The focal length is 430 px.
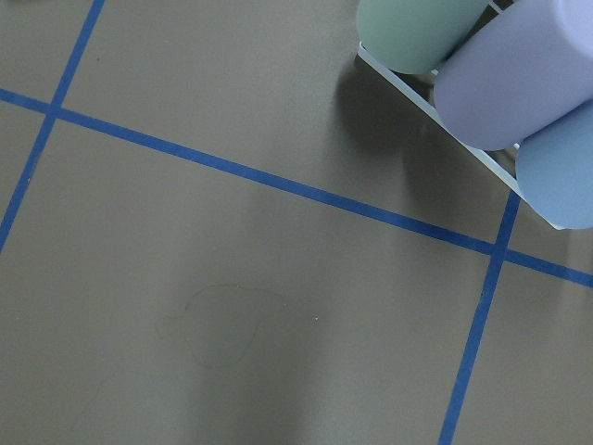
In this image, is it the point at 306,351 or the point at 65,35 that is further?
the point at 65,35

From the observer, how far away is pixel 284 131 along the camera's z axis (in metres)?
0.368

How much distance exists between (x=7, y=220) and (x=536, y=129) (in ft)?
1.367

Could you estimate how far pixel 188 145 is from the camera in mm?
369

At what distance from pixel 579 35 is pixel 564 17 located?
0.48 inches

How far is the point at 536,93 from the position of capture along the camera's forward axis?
0.247 metres

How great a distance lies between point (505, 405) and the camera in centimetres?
34.1

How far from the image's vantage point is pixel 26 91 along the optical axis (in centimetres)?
37.7

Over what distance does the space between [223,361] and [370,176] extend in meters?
0.196

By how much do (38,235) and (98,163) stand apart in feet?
0.259

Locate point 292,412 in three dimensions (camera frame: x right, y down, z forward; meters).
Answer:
(-0.004, 0.154, 0.345)

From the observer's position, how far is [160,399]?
1.142 ft

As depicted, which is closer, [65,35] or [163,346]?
[163,346]

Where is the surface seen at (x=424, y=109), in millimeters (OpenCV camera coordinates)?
(110, -95, 366)

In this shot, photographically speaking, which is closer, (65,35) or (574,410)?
(574,410)

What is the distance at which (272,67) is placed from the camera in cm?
37.5

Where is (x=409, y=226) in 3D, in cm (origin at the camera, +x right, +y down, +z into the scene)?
(9.4, 0.5, 35.8)

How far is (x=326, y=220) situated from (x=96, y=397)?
0.238 metres

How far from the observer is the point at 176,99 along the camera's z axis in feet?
1.226

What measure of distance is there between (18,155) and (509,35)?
38.8cm

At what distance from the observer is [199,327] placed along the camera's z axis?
353 millimetres
